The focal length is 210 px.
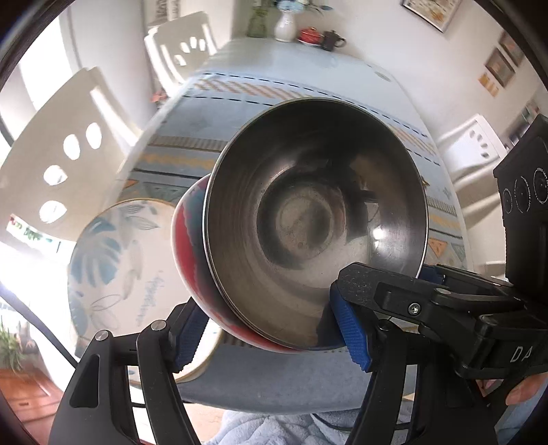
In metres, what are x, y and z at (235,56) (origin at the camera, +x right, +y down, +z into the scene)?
(-0.120, -0.561, 0.512)

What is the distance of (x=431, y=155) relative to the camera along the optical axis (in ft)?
1.484

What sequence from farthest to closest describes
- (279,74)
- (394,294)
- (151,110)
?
(151,110), (279,74), (394,294)

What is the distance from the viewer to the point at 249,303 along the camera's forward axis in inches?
3.85

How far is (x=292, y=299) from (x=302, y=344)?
29mm

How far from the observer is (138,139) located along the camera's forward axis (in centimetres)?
31.4

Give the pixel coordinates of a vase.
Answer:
[284, 23]

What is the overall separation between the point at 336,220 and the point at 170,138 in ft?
1.078

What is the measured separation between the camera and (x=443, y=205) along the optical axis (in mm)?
374

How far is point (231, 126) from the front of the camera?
0.352 metres

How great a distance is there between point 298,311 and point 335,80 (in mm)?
684

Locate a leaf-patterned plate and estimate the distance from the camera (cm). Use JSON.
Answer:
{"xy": [120, 267], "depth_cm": 19.6}

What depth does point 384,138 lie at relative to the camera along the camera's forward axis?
0.101 meters

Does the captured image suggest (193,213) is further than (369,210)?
No

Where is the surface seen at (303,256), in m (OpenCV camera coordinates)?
(0.020, 0.019, 0.132)

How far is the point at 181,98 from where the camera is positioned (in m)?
0.376

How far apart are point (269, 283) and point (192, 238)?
51 mm

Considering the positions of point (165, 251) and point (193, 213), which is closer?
point (193, 213)

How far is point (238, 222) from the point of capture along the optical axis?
0.358ft
